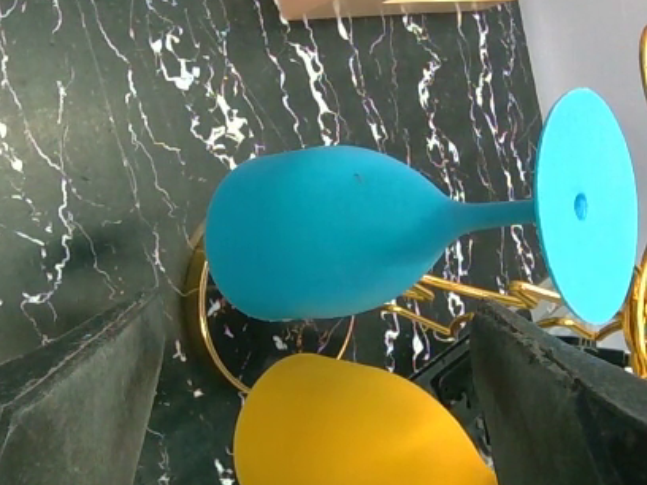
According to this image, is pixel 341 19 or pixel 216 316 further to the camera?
pixel 341 19

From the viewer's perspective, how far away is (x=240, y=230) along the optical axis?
271 mm

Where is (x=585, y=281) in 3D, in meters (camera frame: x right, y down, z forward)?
(0.081, 0.012, 0.193)

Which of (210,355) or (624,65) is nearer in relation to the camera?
(210,355)

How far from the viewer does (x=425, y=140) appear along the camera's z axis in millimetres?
639

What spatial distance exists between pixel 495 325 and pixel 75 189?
1.072ft

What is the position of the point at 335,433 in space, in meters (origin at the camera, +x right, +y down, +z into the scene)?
(0.005, 0.078, 0.256)

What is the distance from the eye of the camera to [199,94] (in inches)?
17.83

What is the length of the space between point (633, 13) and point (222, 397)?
0.651m

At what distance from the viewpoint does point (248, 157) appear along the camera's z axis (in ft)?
1.580

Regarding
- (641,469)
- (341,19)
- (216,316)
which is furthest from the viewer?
(341,19)

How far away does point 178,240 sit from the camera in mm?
437

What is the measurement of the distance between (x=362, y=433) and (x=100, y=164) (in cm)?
25.4

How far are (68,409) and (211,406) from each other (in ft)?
1.216

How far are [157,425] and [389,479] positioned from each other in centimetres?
22.7

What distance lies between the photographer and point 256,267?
268 millimetres

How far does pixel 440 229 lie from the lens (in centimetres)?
23.4

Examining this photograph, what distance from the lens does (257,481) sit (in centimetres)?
28.7

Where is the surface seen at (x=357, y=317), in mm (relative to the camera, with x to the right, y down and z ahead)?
(31, 67, 560)

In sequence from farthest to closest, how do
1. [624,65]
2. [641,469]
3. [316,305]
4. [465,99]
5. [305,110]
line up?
[624,65], [465,99], [305,110], [316,305], [641,469]

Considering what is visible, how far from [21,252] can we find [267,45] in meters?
0.251

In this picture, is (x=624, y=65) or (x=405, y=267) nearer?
(x=405, y=267)

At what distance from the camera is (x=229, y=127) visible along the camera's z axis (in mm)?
470
